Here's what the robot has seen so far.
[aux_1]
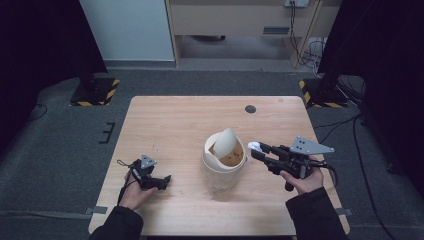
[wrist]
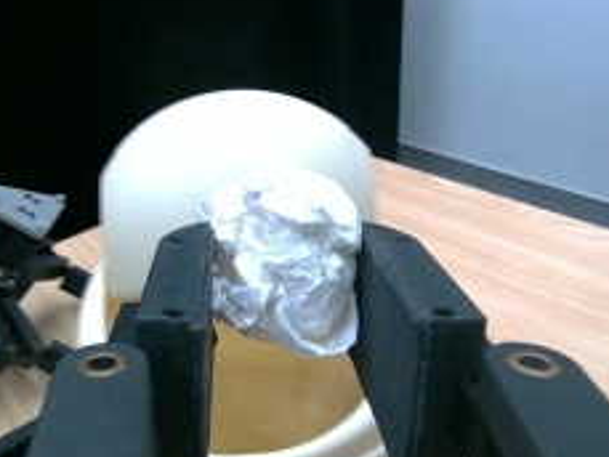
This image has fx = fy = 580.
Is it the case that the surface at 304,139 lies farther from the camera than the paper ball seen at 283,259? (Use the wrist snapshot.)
yes
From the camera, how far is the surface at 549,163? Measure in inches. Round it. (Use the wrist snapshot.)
The camera is 67 in from the surface at 549,163.
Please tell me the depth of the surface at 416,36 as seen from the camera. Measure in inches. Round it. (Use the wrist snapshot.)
Estimated at 72 in.
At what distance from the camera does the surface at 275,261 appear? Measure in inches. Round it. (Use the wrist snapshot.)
4 in, roughly.
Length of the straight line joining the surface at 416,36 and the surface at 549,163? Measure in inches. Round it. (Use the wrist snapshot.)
I'd say 21 in.
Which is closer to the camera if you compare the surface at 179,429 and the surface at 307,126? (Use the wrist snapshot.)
The surface at 179,429 is the nearer one.
